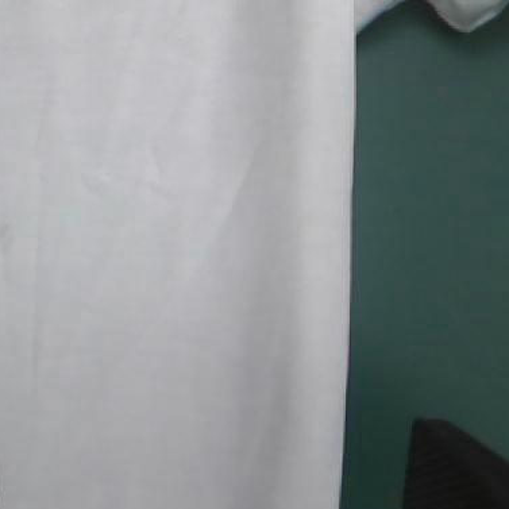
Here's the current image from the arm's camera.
Input: The white T-shirt seen at (51, 219): nearer than 30 cm to the end effector's fingertips?
Output: yep
